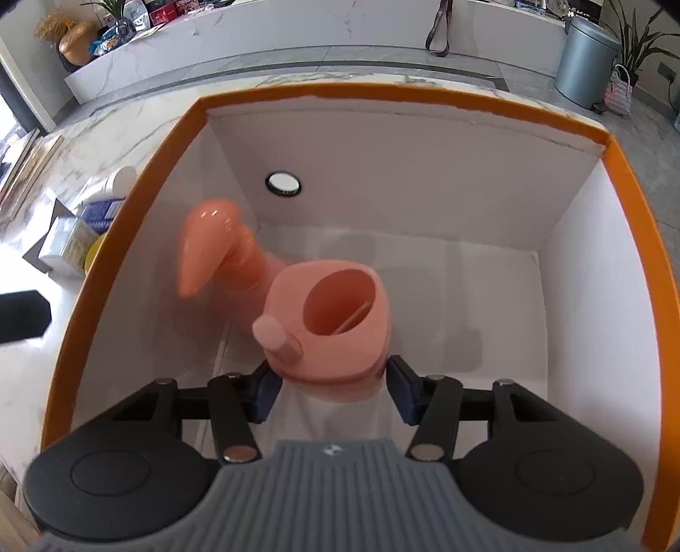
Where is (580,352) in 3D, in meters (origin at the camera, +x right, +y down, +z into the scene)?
(0.132, 0.035, 0.131)

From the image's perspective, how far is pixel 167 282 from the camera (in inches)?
5.36

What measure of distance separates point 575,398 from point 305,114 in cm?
20.3

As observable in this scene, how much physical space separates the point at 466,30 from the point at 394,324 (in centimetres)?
153.0

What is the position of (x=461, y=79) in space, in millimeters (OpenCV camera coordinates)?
(508, -834, 1012)

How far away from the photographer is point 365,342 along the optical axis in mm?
103

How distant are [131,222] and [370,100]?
11.6 centimetres

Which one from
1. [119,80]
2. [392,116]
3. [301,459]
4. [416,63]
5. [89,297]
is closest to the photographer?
[301,459]

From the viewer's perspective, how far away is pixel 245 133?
0.152 m

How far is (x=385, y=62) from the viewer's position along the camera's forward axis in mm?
1107

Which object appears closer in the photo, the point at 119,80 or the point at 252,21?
the point at 252,21

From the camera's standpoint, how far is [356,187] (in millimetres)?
182

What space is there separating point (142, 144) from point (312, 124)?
32.3cm

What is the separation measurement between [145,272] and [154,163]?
0.048m

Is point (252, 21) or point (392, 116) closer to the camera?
point (392, 116)

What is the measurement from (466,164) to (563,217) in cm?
7.7

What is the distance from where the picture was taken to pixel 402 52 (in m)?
1.145

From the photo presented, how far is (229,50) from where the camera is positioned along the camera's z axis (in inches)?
50.59

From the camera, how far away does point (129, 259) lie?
0.359 ft

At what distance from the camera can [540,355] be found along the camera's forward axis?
169 mm

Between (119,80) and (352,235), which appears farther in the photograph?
(119,80)

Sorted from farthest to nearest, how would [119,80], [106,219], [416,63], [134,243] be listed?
1. [119,80]
2. [416,63]
3. [106,219]
4. [134,243]

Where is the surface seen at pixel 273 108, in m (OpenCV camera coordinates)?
(-0.030, -0.087, 0.136)
